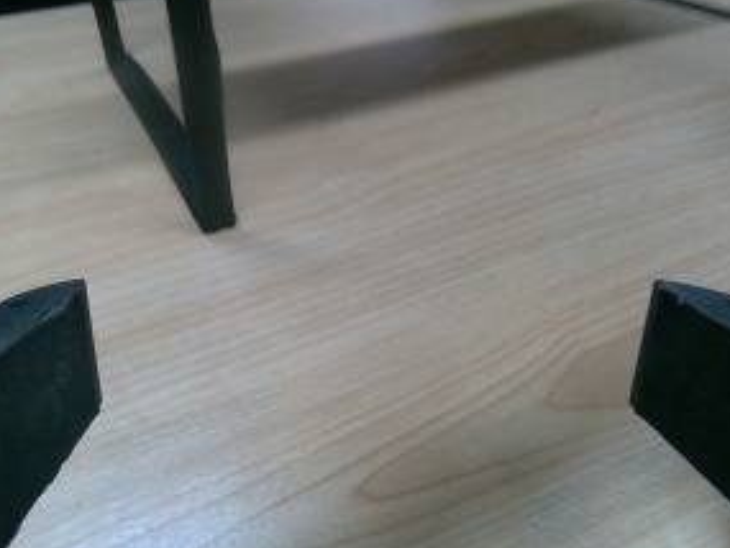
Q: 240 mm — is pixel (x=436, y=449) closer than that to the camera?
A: yes
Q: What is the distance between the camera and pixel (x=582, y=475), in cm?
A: 16.8 cm
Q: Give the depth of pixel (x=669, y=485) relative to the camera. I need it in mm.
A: 167 mm
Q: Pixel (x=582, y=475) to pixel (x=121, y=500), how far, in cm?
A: 13.3 cm
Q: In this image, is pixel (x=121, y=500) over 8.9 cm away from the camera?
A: yes
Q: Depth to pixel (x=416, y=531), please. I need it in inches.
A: 6.0 in
